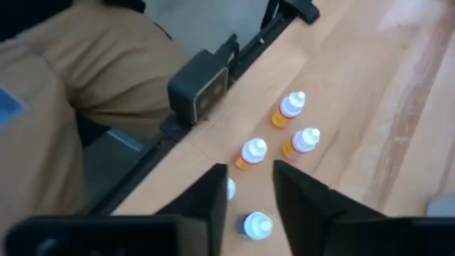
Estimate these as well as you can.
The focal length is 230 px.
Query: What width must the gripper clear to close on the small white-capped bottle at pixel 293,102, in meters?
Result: 0.018 m
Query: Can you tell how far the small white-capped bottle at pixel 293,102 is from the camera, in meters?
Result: 0.188 m
